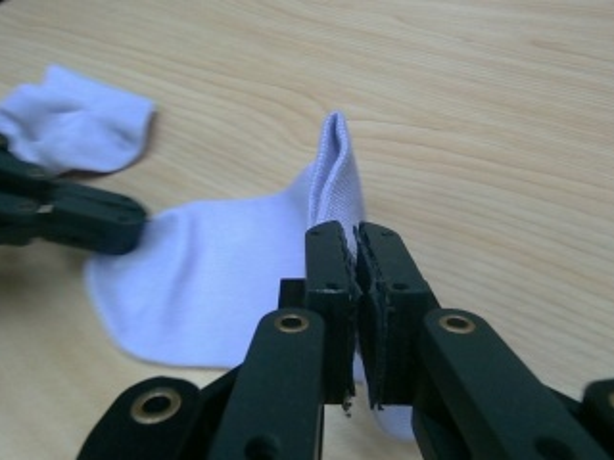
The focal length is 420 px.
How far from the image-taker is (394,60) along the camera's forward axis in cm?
25.7

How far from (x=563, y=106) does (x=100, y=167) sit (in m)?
0.250

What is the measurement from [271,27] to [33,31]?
0.812 feet

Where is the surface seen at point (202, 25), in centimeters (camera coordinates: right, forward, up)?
(-8.4, 33.4, 16.4)

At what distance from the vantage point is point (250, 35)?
1.017 feet

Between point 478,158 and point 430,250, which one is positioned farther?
point 478,158

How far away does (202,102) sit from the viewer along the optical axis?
0.269m

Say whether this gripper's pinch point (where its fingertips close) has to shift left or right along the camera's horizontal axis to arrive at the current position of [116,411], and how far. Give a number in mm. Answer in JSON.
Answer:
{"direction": "left", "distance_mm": 35}

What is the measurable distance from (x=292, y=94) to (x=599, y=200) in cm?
17.0

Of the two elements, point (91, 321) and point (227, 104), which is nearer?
point (91, 321)

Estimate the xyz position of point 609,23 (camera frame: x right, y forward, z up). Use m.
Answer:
(0.177, 0.239, 0.120)

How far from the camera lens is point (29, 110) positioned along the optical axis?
255mm

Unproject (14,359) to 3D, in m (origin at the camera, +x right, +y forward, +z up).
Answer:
(-0.125, 0.178, -0.055)

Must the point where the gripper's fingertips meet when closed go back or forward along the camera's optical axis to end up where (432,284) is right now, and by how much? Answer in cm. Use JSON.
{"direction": "forward", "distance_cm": 4.9}

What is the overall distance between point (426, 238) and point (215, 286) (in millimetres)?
91

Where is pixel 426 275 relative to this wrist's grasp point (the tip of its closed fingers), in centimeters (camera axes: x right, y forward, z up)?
(3.7, 5.2, -1.1)

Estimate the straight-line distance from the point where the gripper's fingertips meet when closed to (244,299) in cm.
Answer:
7.1

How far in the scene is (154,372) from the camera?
0.161 metres

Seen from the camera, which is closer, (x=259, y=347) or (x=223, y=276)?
(x=259, y=347)

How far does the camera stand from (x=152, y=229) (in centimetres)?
19.9

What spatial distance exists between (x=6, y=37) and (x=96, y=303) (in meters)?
0.359

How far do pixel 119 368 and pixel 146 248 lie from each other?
5.5 cm

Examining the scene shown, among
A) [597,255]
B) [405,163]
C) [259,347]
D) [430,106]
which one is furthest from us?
[430,106]

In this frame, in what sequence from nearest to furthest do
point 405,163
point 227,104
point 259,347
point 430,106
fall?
point 259,347
point 405,163
point 430,106
point 227,104

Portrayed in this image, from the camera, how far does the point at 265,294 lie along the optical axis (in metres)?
0.169

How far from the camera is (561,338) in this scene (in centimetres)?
14.0

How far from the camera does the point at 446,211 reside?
0.595 ft
